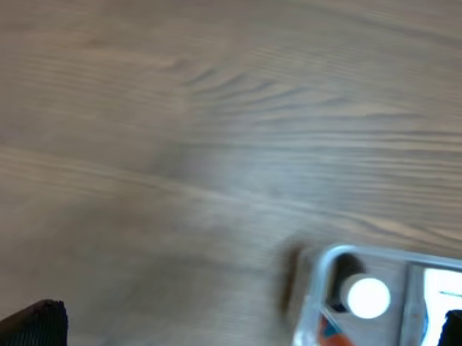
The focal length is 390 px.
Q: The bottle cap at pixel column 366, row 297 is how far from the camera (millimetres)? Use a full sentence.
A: The bottle cap at pixel column 366, row 297 appears at a camera distance of 284 millimetres.
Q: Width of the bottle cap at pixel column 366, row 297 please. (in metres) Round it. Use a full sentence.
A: A grasp on the bottle cap at pixel column 366, row 297 requires a jaw opening of about 0.04 metres.
